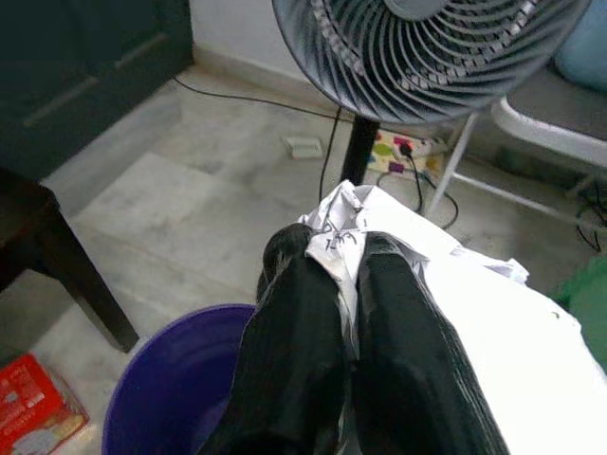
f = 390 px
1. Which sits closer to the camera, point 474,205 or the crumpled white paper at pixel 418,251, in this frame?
crumpled white paper at pixel 418,251
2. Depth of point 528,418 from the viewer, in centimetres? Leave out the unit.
7.3
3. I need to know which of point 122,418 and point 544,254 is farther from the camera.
point 544,254
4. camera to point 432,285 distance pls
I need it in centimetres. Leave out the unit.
9.0
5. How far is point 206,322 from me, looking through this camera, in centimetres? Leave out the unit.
52.9
